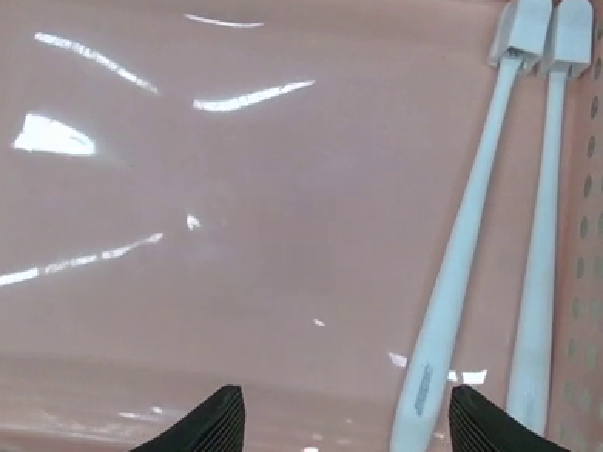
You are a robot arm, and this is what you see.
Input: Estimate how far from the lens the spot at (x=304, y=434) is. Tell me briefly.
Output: In this image, the depth of the spot at (x=304, y=434) is roughly 25.6 cm.
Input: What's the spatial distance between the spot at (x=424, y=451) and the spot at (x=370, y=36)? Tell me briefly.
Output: The distance from the spot at (x=424, y=451) to the spot at (x=370, y=36) is 16.2 cm.
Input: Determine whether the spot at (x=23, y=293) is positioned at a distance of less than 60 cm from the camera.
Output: yes
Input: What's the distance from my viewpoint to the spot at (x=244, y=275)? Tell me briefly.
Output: The estimated depth of the spot at (x=244, y=275) from the camera is 26.1 cm.
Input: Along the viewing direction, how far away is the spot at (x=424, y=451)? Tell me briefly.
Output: Seen from the camera, the spot at (x=424, y=451) lies at a depth of 25.0 cm.
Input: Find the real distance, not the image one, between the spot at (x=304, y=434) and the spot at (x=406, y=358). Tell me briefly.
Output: Straight-line distance, the spot at (x=304, y=434) to the spot at (x=406, y=358): 4.8 cm.
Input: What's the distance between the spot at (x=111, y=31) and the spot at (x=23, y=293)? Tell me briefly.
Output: Taking depth into account, the spot at (x=111, y=31) and the spot at (x=23, y=293) are 10.8 cm apart.
